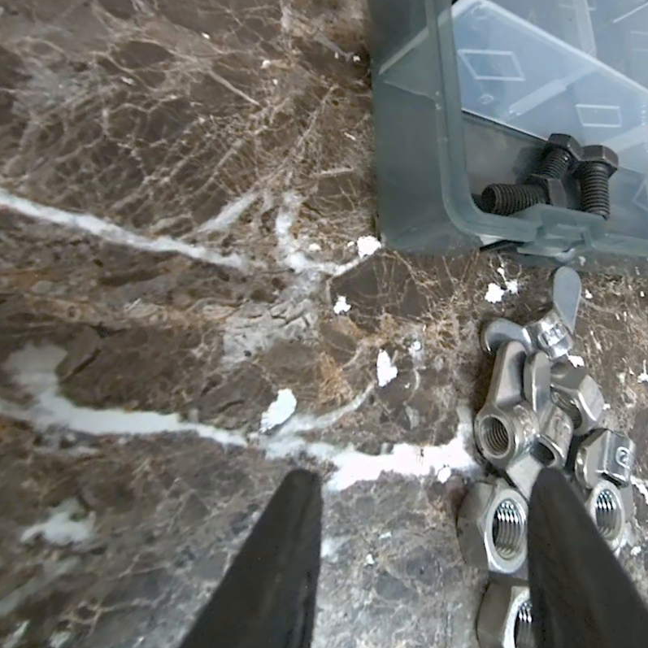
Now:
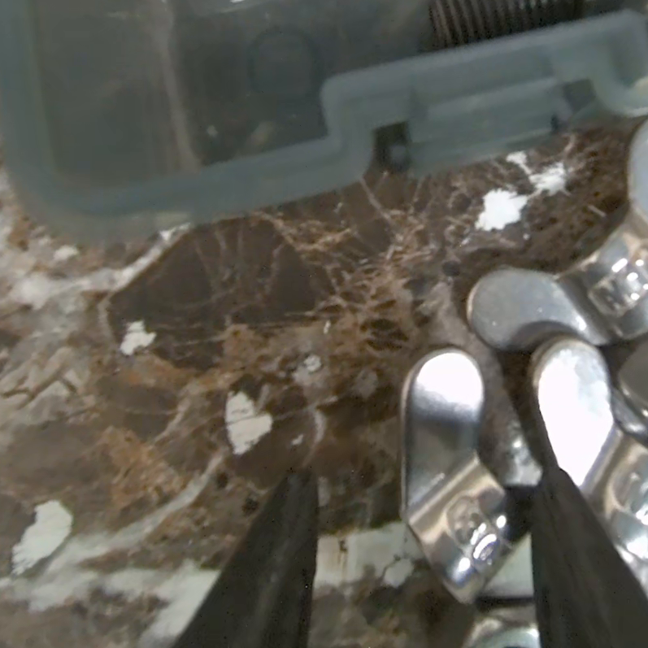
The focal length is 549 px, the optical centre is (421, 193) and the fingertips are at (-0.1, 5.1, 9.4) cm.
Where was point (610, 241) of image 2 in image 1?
[546, 315]
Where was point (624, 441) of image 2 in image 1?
[554, 405]
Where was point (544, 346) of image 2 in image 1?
[533, 353]
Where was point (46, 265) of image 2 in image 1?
[304, 250]
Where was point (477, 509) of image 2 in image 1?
[526, 414]
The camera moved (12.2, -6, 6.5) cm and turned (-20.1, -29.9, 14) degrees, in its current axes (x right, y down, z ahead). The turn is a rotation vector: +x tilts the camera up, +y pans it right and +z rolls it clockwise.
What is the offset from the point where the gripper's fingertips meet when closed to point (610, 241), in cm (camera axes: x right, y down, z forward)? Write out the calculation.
Match in image 1: (546, 315)
Lens distortion: small
Without the rotation = (546, 315) rotated by (20.1, 29.9, -14) degrees = (936, 35)
Disparity in x = 936 − 610 = 326 px
Pixels from centre = 936 − 421 = 515 px
Depth = (focal length × move right − pixels from centre × move ahead) / disparity = (549 × 12.2 − 515 × 6.5) / 326 = (6697.8 − 3347.5) / 326 = 3350.3 / 326 = 10.3 cm
Right of the camera = (x − centre x) × depth / focal length = (610 − 421) × 10.3 / 549 = 3.5 cm
Down from the camera = (y − centre y) × depth / focal length = (241 − 193) × 10.3 / 549 = 0.9 cm
From the fingertips = (right, down, depth) − fingertips = (3.5, 0.9, 10.3) − (-0.1, 5.1, 9.4) = (3.6, -4.2, 0.9) cm
If I closed now, would that point be between the fingertips? no
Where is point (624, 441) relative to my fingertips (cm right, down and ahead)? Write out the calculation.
Match in image 1: (554, 405)
Lens distortion: small
Without the rotation = (554, 405) rotated by (20.1, 29.9, -14) degrees = (958, 146)
Disparity in x = 958 − 624 = 334 px
Pixels from centre = 958 − 421 = 537 px
Depth = (focal length × move right − pixels from centre × move ahead) / disparity = (549 × 12.2 − 537 × 6.5) / 334 = (6697.8 − 3490.5) / 334 = 3207.3 / 334 = 9.6 cm
Right of the camera ≈ 3.6 cm
Down from the camera ≈ 4.1 cm
From the fingertips = (right, down, depth) − fingertips = (3.6, 4.1, 9.6) − (-0.1, 5.1, 9.4) = (3.7, -1.0, 0.2) cm
If I closed now, would that point be between the fingertips? maybe
